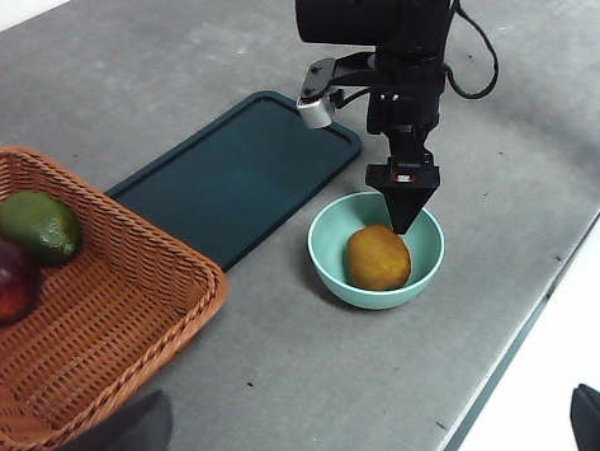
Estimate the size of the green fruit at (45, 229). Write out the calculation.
Actual size ≈ 7.3 cm
Edges: (4, 201), (75, 250)
Size in the image = √((75 − 4)² + (250 − 201)²) = 86 px
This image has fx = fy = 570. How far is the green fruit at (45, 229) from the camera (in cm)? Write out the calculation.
Depth = focal length × actual size / size in the image = 570 × 7.3 / 86 = 48.4 cm
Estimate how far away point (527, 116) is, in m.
0.713
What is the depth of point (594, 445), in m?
0.111
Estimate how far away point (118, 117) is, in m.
0.676
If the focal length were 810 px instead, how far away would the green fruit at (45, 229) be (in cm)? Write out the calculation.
Depth = focal length × actual size / size in the image = 810 × 7.3 / 86 = 68.8 cm
